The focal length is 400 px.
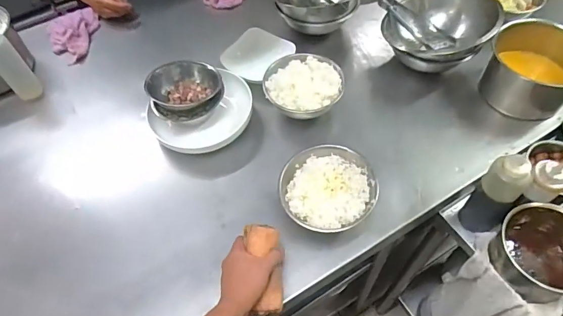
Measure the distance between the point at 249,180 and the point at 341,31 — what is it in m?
0.48

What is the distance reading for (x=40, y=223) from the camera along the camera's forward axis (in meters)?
0.78

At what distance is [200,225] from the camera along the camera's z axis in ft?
2.47

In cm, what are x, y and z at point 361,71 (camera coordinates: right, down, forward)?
(20.2, -21.8, 101.5)

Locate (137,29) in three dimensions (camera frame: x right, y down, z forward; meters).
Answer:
(-0.399, -0.357, 1.111)

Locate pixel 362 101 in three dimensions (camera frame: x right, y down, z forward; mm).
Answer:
(185, -128, 912)

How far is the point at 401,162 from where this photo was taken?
812mm

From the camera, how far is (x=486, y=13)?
865mm

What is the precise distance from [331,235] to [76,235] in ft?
1.58

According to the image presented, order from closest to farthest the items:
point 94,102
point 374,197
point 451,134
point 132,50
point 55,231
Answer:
1. point 374,197
2. point 55,231
3. point 451,134
4. point 94,102
5. point 132,50

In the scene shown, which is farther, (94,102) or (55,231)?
(94,102)

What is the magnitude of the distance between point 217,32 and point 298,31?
23.0cm

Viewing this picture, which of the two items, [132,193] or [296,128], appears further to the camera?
[296,128]

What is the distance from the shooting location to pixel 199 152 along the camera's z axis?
2.747 feet

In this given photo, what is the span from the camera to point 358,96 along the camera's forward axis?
92.4cm

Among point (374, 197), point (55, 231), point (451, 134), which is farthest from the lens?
point (451, 134)

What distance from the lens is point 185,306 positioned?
0.67 meters

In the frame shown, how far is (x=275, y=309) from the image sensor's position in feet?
2.04

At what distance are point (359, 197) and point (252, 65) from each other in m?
0.42

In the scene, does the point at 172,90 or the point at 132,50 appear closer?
the point at 172,90

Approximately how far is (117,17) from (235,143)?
565mm

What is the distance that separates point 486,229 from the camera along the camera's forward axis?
30.57 inches

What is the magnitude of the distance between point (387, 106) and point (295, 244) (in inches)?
15.04
